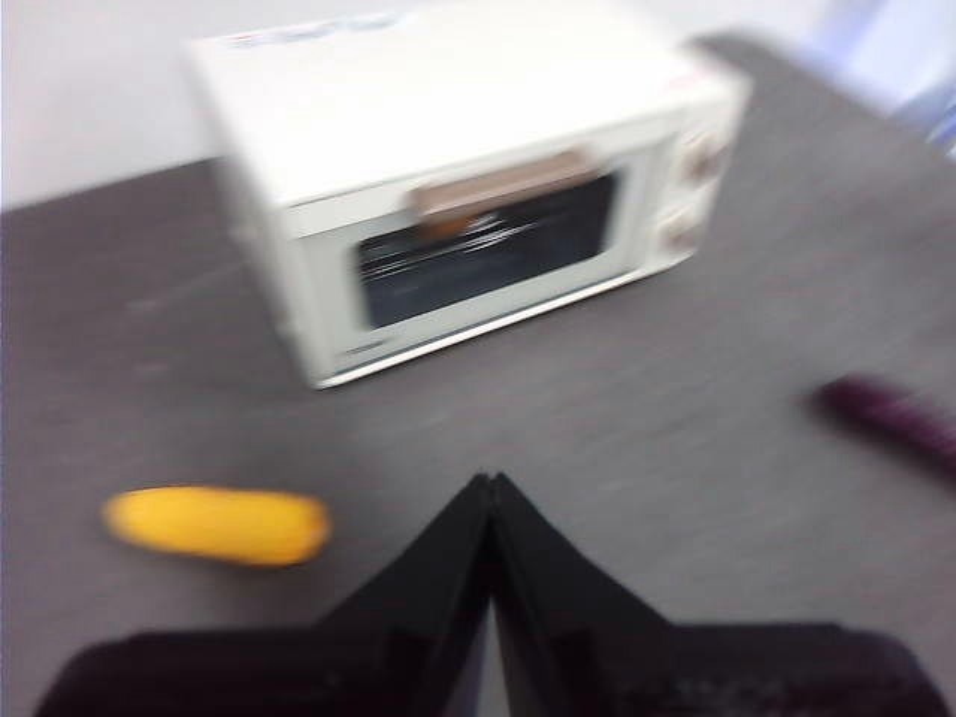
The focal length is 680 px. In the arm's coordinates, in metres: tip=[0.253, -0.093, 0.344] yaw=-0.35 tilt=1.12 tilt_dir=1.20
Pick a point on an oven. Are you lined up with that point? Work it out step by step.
Oven: at (462, 181)
Spot straight below the gripper: below the picture
Error right in the picture: about -0.014 m
Error up in the picture: about 0.312 m
Picture right, in the arm's axes = (cos(yaw), sin(yaw)) = (cos(-0.35), sin(-0.35)) = (0.939, -0.343)
Picture up, in the arm's axes = (-sin(yaw), cos(yaw)) = (0.343, 0.939)
Move = error right * picture right + error up * picture up = -0.014 * (0.939, -0.343) + 0.312 * (0.343, 0.939) = (0.094, 0.298) m
New position = tip + move = (0.253, -0.093) + (0.094, 0.298) = (0.347, 0.205) m
Length of the move = sqrt(0.094^2 + 0.298^2) = 0.312 m
Lined up (within 0.02 m)? 0.312 >= 0.02, so no
